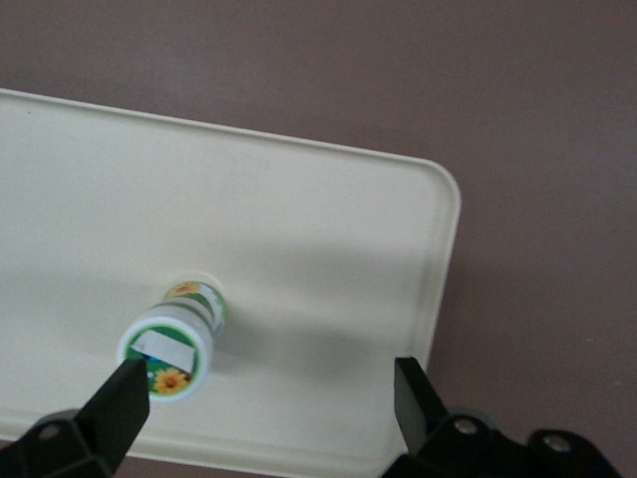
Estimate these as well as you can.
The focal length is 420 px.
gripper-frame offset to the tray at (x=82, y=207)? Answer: 15.7 cm to the left / 3.9 cm up / 17.0 cm forward
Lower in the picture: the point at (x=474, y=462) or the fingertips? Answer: the point at (x=474, y=462)
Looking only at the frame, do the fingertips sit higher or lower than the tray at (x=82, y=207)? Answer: lower
